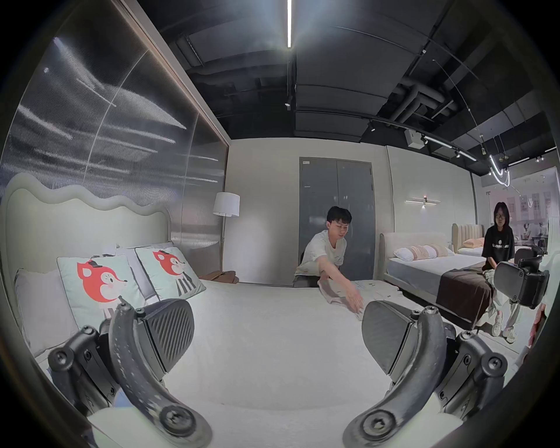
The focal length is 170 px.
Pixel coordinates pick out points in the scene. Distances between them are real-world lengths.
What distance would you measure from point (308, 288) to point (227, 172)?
260.2 cm

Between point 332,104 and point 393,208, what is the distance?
2.20 m

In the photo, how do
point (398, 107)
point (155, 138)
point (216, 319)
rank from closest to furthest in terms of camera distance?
point (216, 319) < point (155, 138) < point (398, 107)

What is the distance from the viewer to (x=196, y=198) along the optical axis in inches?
79.05

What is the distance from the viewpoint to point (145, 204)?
1103mm

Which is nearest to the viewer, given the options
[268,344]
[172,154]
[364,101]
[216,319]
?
[268,344]

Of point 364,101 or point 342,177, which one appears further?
point 342,177

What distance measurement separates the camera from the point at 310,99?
188.7cm

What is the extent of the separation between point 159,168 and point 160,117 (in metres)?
0.53

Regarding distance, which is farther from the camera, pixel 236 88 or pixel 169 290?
pixel 236 88

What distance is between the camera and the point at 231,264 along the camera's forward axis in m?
2.83

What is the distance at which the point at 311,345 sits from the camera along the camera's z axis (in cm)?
52.6

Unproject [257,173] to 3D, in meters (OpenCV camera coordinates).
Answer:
(-0.425, -0.920, 2.936)

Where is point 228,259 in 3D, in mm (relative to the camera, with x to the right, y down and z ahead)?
(-937, 638, 2834)

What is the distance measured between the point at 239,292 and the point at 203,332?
54.2 cm

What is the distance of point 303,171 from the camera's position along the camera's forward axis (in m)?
2.90

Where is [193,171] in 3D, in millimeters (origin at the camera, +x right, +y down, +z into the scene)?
(-1125, -669, 1884)

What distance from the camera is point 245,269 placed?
9.238 feet

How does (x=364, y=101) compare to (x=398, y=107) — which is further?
(x=398, y=107)

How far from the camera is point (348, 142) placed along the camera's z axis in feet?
9.47

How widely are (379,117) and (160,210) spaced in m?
3.23

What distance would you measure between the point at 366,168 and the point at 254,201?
2250 millimetres

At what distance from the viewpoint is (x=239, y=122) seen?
303.8 cm
